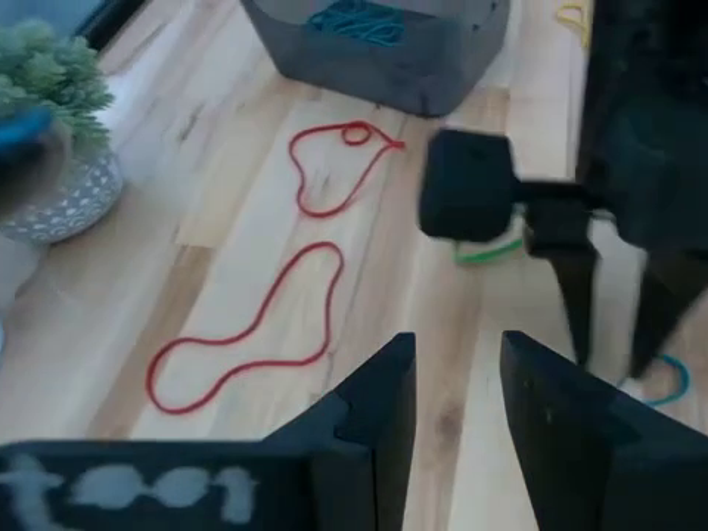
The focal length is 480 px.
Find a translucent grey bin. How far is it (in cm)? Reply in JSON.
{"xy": [397, 52], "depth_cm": 32.4}
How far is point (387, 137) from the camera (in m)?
0.353
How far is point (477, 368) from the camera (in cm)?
25.7
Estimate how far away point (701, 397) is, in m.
0.236
